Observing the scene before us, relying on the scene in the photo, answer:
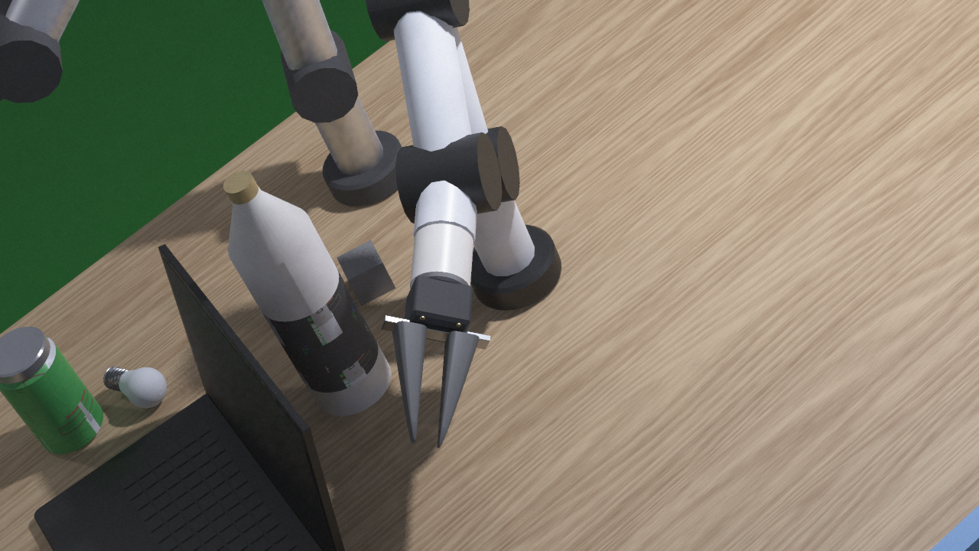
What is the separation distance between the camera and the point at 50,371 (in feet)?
6.649

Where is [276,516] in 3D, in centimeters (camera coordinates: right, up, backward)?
(-21.6, -24.4, -193.0)

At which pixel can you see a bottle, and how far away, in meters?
(304, 299), 1.888 meters

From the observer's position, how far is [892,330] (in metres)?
1.860

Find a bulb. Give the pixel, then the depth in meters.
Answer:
(138,385), 2.082 meters

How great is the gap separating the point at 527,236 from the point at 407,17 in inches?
11.78

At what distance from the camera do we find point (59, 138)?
12.843ft

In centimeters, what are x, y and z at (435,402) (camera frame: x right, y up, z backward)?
(-5.6, -13.2, -198.4)

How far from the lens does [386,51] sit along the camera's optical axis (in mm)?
2419

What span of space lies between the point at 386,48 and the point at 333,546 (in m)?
0.816

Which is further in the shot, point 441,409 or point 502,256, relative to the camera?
point 502,256

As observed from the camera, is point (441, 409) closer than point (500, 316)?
Yes

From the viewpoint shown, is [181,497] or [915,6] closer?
[181,497]

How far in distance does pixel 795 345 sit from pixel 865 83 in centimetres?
37.5

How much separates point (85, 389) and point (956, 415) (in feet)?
3.066

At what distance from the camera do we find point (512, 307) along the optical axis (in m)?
2.031

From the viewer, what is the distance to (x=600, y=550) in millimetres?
1791

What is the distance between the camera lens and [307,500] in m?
1.830

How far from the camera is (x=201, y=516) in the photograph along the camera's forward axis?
6.434ft
